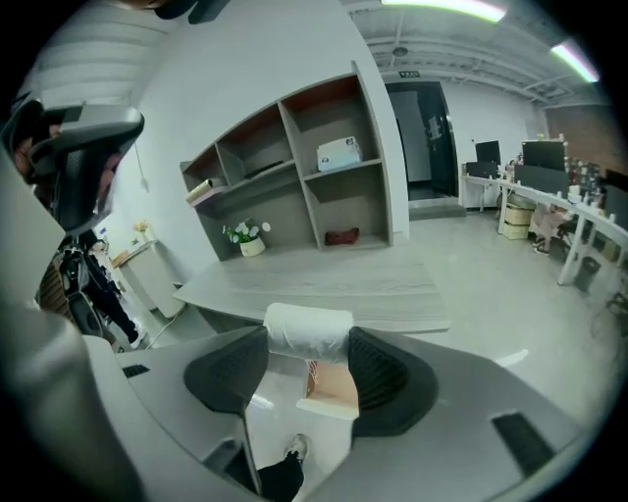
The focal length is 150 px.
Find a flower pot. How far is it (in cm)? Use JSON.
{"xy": [251, 248], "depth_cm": 69.1}
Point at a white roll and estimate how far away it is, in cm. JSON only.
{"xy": [310, 333], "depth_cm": 9.3}
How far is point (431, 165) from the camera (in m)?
2.480
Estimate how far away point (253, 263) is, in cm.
62.3
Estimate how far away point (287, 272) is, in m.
0.474
